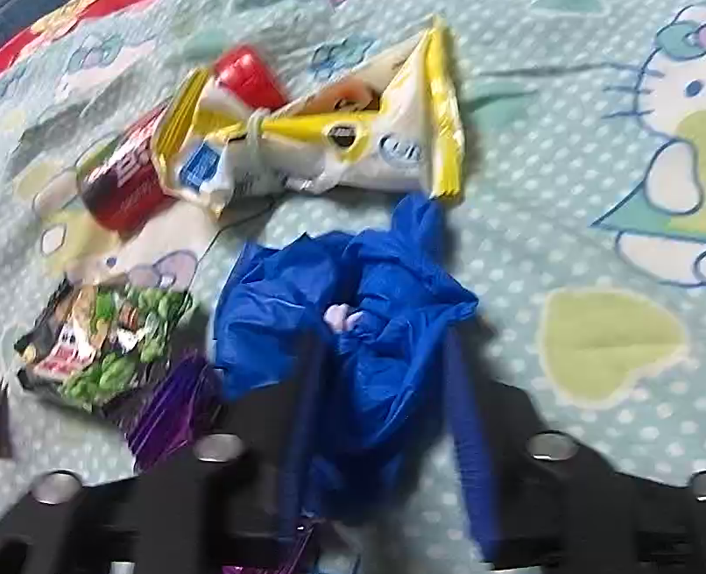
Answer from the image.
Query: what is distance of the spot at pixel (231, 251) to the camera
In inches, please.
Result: That's 7 inches.
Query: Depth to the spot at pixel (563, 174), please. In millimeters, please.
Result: About 149 millimeters.
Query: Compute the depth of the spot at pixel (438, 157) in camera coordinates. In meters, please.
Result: 0.16 meters or so.
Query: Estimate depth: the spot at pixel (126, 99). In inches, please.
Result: About 10 inches.
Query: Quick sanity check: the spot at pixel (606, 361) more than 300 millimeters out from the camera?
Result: No
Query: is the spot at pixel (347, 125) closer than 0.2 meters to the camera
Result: Yes
